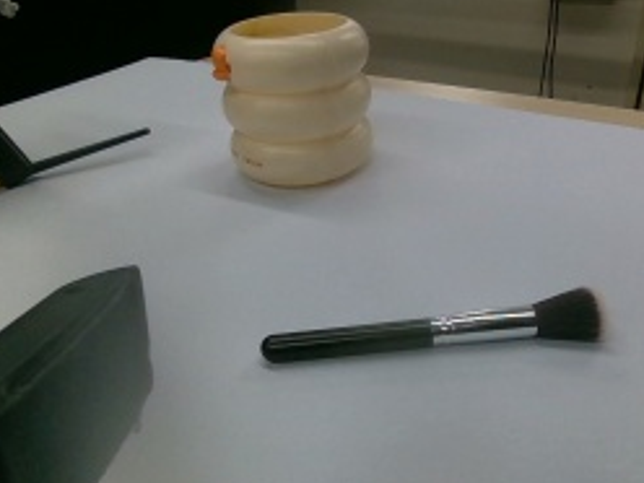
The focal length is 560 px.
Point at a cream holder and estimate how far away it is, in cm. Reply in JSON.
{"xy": [286, 55], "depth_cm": 33.3}
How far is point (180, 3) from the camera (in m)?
1.168
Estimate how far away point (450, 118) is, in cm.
48.2
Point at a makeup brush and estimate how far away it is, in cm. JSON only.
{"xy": [562, 318], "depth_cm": 24.3}
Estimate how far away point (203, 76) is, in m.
0.631
